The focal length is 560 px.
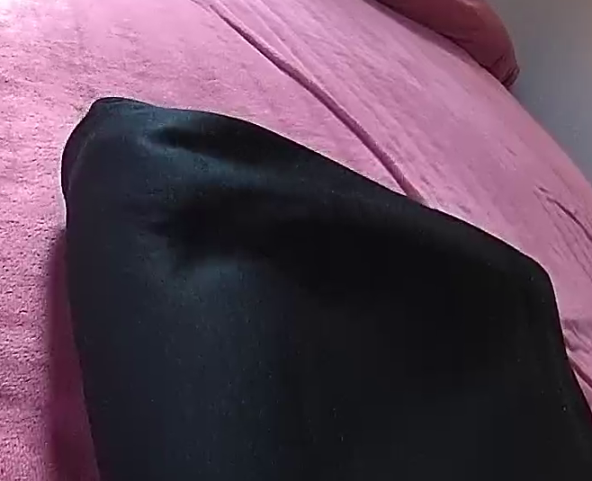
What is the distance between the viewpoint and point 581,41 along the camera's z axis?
6.695ft

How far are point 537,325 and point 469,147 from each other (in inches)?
17.19

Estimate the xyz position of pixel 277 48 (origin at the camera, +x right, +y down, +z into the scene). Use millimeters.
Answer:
(-12, -197, 546)

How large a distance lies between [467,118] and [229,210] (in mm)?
726

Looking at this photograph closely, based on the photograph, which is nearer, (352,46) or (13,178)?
(13,178)

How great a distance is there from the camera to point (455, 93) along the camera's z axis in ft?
3.041

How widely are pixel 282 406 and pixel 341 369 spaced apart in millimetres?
37

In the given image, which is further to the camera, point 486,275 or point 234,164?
point 486,275

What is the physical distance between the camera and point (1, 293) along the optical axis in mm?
187

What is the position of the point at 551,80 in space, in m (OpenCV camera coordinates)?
(1.109, -0.717, 2.135)

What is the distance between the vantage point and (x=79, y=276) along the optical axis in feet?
0.557

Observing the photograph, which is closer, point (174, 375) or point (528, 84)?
point (174, 375)

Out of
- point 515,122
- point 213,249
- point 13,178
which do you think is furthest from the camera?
point 515,122

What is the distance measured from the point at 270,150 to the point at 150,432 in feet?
0.423

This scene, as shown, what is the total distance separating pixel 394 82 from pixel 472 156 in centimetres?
14.0

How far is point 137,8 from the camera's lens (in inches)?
17.69

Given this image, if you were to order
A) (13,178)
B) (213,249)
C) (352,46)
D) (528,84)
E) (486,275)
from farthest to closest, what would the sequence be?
(528,84) → (352,46) → (486,275) → (13,178) → (213,249)

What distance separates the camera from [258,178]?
21.1 cm

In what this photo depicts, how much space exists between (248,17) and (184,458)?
1.769 ft

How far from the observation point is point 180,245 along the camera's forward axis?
0.177 m

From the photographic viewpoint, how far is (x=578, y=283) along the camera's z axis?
0.633 metres

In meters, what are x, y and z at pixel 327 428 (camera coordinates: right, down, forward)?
(0.012, 0.061, 0.176)

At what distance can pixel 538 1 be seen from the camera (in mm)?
2196
